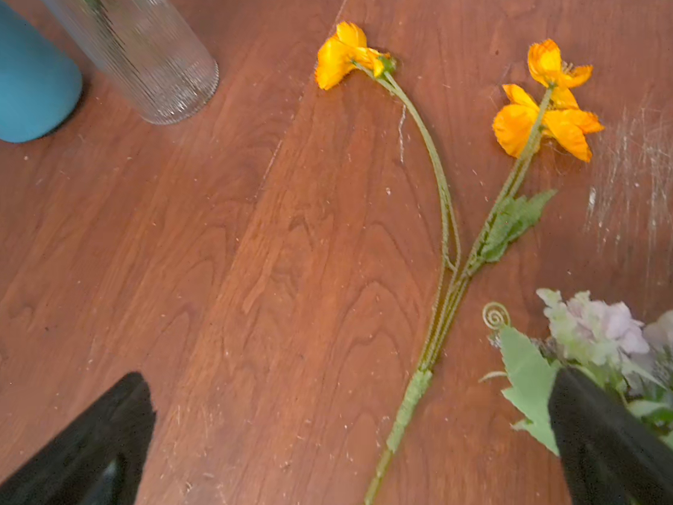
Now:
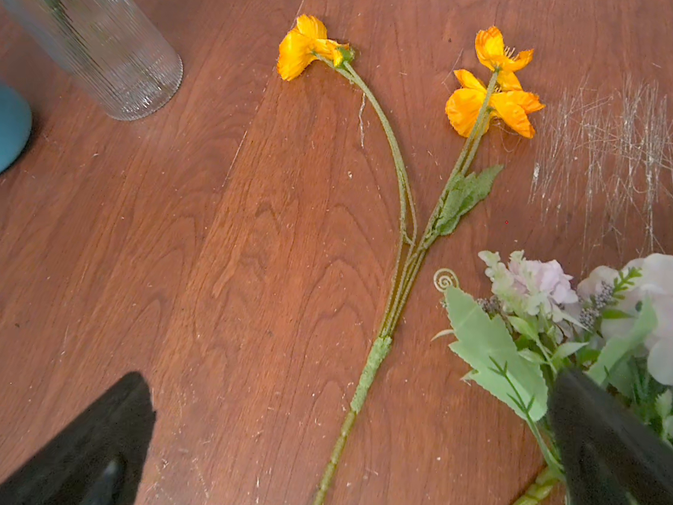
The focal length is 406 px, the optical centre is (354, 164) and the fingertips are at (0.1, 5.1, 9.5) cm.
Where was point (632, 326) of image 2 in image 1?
out of view
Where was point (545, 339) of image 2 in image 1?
[611, 391]
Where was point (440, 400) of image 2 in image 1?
[484, 444]
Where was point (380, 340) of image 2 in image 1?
[420, 374]
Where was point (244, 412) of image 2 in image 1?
[272, 439]
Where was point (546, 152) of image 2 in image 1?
[603, 177]
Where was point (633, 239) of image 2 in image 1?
out of view
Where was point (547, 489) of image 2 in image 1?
out of view
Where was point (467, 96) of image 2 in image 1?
[516, 113]
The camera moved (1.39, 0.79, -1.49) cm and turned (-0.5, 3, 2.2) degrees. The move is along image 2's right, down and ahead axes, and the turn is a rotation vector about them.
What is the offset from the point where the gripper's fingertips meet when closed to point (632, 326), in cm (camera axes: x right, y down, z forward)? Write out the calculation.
Match in image 1: out of view, so can't triangulate
Depth by eye ≈ 18.3 cm
Right of the camera ≈ 12.6 cm
Down from the camera ≈ 6.9 cm
From the fingertips = (right, down, depth) - fingertips = (12.6, 6.9, 18.3) - (0.1, 5.1, 9.5) = (12.5, 1.8, 8.8) cm
Would the fingertips close on that exact spot? no
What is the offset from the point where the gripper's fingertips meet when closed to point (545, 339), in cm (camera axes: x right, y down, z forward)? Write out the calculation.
Match in image 1: (611, 391)
Lens distortion: small
Corrected for the turn = (611, 391) rotated by (0.5, -3, -2.2) degrees = (589, 370)
Disparity in x = 589 - 545 = 44 px
Pixels from centre = 589 - 354 = 235 px
Depth = (focal length * move right - pixels from centre * move ahead) / disparity = (406 * 1.39 - 235 * (-1.49)) / 44 = (564.34 - (-350.15)) / 44 = 914.49 / 44 = 20.8 cm
Right of the camera ≈ 9.8 cm
Down from the camera ≈ 8.4 cm
From the fingertips = (right, down, depth) - fingertips = (9.8, 8.4, 20.8) - (0.1, 5.1, 9.5) = (9.7, 3.3, 11.3) cm
Would the fingertips close on that exact spot? no
